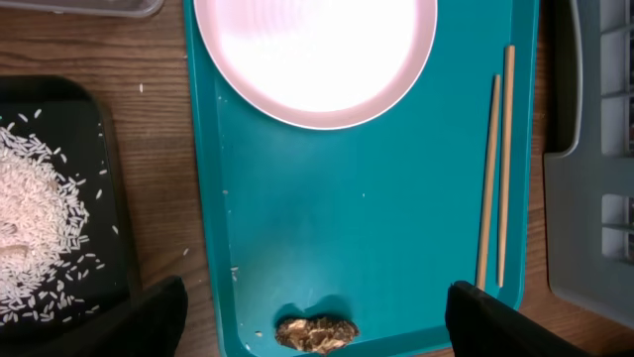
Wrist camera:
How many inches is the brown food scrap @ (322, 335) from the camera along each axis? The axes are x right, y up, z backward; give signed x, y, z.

(0.2, -5.3, -10.8)

